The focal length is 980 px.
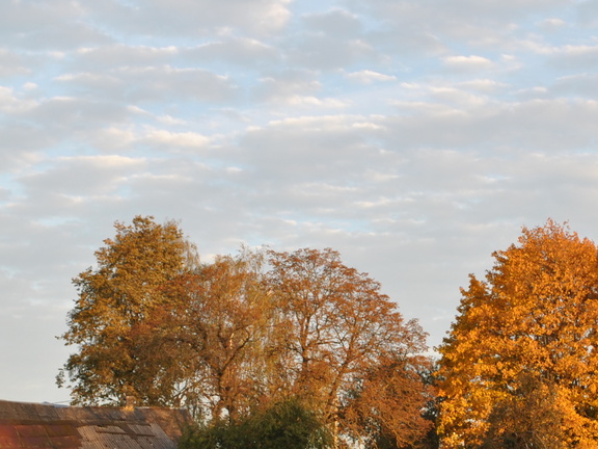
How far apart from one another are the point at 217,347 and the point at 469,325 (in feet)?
38.7

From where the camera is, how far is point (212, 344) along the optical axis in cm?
4608

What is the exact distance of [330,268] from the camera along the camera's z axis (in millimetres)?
46360

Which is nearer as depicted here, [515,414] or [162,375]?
[515,414]

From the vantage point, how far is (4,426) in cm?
3796

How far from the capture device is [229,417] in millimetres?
40607

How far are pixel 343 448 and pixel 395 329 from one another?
6.06 m

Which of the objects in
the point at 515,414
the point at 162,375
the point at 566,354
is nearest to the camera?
the point at 515,414

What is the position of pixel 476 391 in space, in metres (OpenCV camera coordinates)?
(7.80, 7.36, 42.59)

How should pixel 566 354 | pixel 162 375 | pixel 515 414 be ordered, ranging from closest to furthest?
pixel 515 414 → pixel 566 354 → pixel 162 375

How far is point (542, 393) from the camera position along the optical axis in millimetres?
32061

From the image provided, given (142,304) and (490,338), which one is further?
(142,304)

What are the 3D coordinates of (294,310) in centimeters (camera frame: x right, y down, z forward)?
(-20, 406, 4604)

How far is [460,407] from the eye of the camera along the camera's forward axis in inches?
1702

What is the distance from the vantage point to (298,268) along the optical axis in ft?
152

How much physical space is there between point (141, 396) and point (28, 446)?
1415 cm

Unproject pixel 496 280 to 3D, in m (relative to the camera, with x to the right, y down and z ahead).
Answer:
(9.16, 2.60, 45.05)

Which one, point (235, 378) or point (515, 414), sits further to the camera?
point (235, 378)

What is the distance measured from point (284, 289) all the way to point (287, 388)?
15.3 ft

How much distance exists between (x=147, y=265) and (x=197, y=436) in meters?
16.0

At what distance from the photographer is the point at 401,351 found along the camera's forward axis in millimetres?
46300

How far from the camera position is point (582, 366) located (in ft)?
136

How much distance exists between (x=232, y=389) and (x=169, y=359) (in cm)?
336
